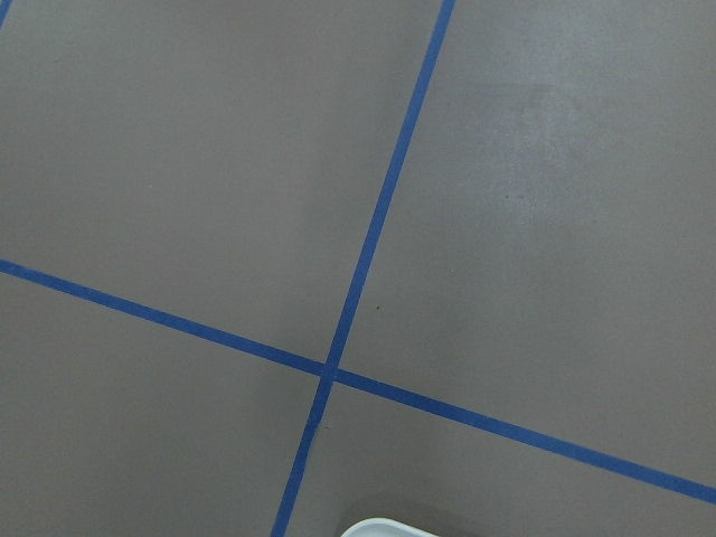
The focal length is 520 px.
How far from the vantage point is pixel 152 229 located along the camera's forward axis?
1.391ft

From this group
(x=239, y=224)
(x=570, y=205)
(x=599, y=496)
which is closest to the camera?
(x=599, y=496)

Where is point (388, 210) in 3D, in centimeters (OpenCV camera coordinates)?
(2.4, -4.4, 40.5)

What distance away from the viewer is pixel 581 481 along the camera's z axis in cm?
35.7

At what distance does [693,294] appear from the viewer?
14.54 inches

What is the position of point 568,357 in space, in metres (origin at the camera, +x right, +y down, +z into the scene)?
(0.152, 0.066, 0.372)

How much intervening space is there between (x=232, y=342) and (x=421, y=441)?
0.161 m

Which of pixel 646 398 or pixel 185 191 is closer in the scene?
pixel 646 398

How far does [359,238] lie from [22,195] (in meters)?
0.295

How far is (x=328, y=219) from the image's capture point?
0.409 meters

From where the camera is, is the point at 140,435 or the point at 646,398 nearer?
the point at 646,398

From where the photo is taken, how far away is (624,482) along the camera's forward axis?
0.354m

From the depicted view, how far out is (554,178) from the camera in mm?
394

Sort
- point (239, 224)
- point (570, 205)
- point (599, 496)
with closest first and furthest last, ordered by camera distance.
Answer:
point (599, 496)
point (570, 205)
point (239, 224)

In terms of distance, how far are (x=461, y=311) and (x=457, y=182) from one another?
100 millimetres

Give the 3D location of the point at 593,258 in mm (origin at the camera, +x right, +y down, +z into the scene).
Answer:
(174, -6, 381)

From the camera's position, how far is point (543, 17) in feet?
1.365

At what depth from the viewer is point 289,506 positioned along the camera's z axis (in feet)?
1.236

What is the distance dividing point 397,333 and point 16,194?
348 millimetres

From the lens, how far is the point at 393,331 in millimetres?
389

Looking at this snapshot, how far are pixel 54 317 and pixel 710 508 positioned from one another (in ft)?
1.664

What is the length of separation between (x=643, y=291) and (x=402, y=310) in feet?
0.575
